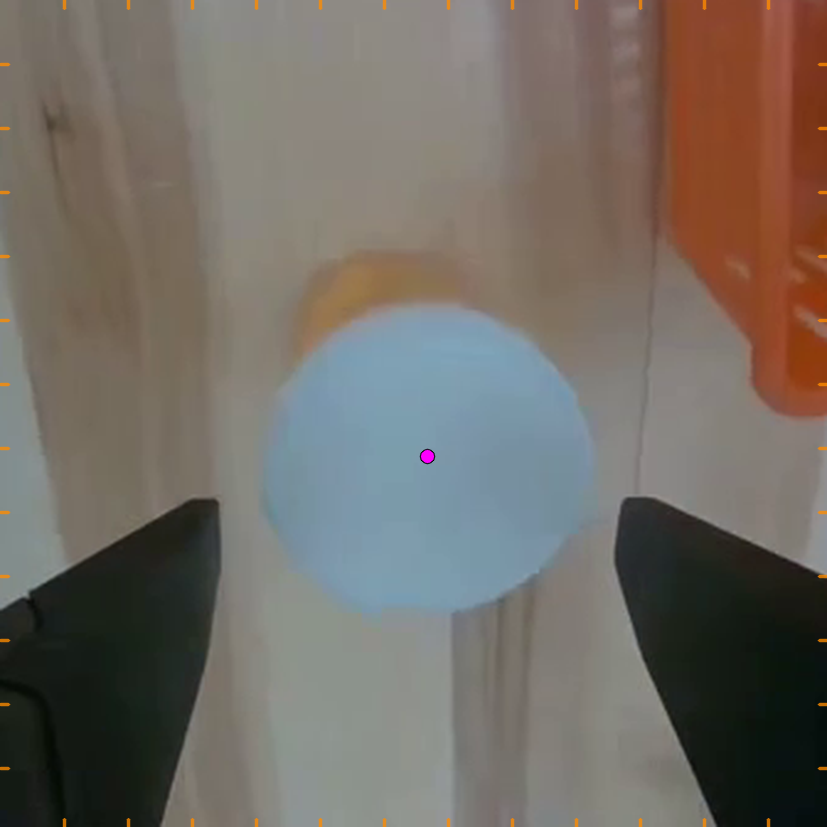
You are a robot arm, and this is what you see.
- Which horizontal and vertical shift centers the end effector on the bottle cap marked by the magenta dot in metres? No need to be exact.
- right by 0.00 meters and up by 0.01 meters
